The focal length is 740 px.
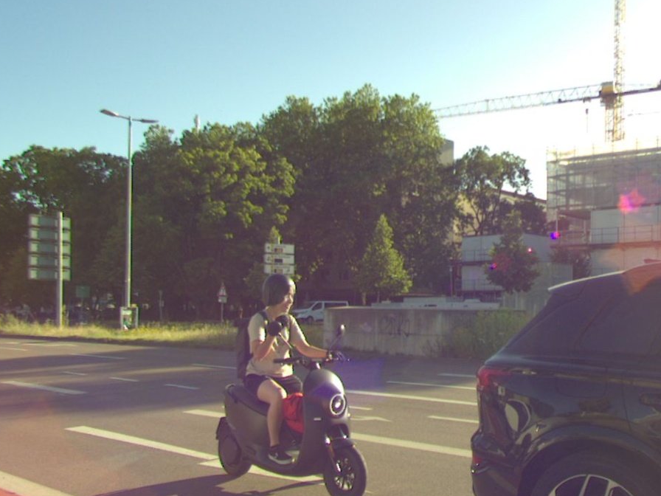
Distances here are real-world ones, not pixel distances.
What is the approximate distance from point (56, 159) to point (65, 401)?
71927 millimetres

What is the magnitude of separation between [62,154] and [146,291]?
19.2 m

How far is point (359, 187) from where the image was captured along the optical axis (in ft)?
245

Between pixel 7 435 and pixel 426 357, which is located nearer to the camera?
pixel 7 435

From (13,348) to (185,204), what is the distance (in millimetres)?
39588

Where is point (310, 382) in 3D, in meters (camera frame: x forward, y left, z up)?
(5.33, 0.14, -0.95)

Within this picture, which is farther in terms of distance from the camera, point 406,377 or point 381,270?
point 381,270

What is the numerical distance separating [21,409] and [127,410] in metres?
1.76

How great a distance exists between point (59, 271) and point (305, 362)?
1233 inches

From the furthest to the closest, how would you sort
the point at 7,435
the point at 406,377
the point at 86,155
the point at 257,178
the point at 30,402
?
the point at 86,155
the point at 257,178
the point at 406,377
the point at 30,402
the point at 7,435

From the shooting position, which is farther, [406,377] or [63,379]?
[63,379]

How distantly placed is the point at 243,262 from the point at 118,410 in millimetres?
53980

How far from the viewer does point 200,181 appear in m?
66.5

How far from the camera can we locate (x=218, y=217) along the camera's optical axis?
61.3 meters

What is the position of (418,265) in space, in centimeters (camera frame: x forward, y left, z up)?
(7753, -939, -182)

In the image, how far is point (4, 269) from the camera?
8441 centimetres

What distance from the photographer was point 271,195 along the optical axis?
65.6 meters

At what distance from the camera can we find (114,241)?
68.8 meters

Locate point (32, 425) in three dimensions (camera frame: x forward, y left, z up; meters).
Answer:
(9.36, 3.61, -2.12)

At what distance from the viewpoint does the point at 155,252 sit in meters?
62.1

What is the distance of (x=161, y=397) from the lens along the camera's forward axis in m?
11.8

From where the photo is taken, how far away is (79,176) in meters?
80.5

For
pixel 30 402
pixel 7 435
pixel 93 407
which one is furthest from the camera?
pixel 30 402
